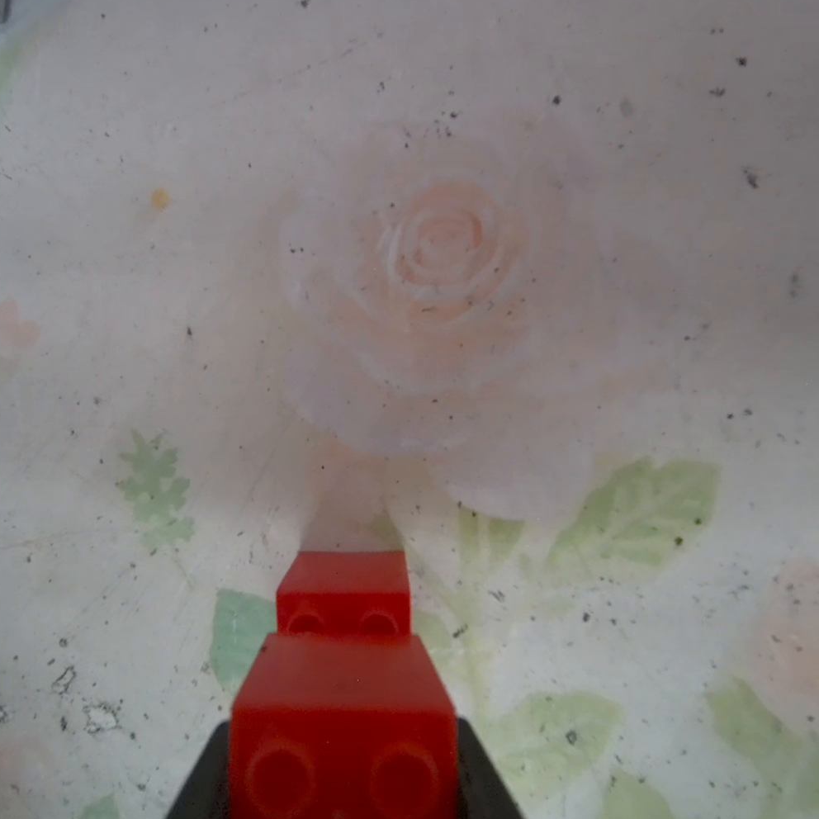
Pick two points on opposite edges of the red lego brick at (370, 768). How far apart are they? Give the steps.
Physical size ≈ 3.1 cm
Endpoints: (229, 766), (457, 770)
Apparent size = √((457 - 229)² + (770 - 766)²) = 228 px
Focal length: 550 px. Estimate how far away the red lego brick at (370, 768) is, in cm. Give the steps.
Depth = focal length × physical size / apparent size = 550 × 3.1 / 228 = 7.5 cm
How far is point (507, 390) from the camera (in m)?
0.165
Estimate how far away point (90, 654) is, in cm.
17.5
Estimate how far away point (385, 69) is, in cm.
16.7
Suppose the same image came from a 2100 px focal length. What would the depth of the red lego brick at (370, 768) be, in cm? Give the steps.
Depth = focal length × physical size / apparent size = 2100 × 3.1 / 228 = 28.6 cm
